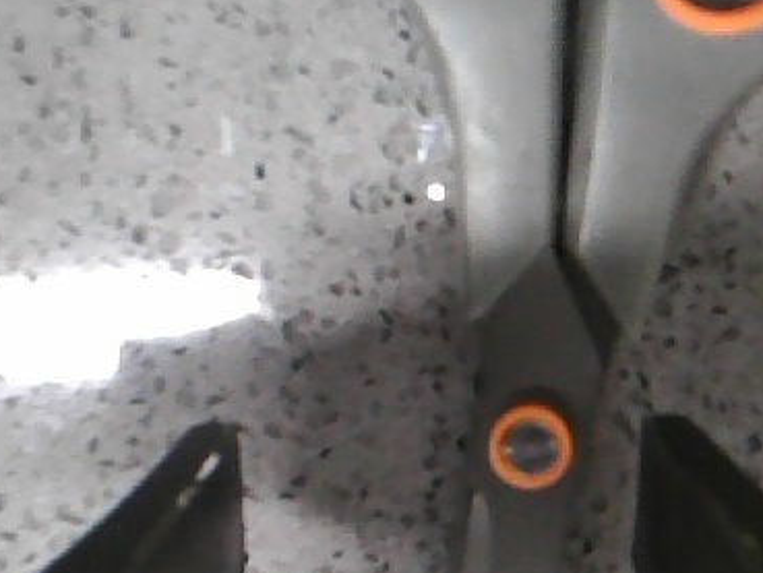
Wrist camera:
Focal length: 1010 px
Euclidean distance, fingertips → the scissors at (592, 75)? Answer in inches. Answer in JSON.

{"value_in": 2.0}

